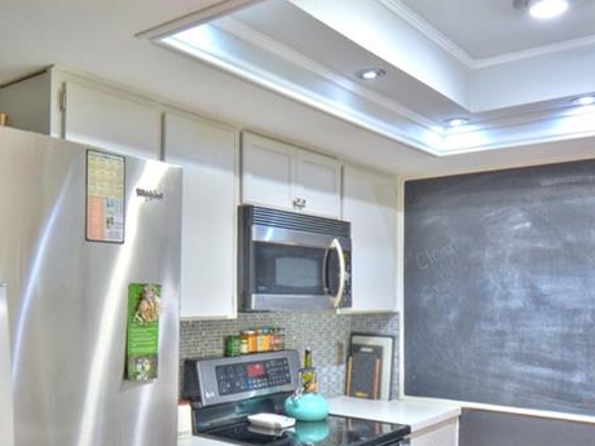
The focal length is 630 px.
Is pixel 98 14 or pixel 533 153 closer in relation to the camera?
pixel 98 14

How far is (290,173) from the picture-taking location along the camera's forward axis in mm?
2798

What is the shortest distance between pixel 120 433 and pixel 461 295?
248cm

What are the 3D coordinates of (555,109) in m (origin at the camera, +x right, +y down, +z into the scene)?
(1.03, -0.44, 2.77)

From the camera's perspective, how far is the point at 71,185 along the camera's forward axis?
4.18 feet

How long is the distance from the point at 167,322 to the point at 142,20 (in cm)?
74

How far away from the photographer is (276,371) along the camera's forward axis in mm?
2919

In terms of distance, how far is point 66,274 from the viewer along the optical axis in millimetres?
1245

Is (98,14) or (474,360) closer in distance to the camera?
(98,14)

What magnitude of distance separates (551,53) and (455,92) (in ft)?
1.21

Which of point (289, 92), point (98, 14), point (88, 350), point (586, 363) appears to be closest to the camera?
point (88, 350)

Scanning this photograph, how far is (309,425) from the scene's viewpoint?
2645 mm

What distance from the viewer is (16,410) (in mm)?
1119

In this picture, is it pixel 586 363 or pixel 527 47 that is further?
pixel 586 363

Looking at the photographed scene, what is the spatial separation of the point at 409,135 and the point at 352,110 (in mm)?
489

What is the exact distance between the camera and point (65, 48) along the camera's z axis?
1.74 metres

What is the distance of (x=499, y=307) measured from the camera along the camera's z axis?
11.0 ft

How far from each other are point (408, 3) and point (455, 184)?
1515mm

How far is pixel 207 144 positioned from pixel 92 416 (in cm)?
132

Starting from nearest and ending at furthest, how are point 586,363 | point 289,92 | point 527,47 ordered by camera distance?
point 289,92
point 527,47
point 586,363

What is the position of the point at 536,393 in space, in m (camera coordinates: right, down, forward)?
(1.18, 0.87, 3.22)

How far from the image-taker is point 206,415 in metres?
2.50

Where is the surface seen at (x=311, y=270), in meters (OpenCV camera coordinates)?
(0.05, 0.22, 2.81)
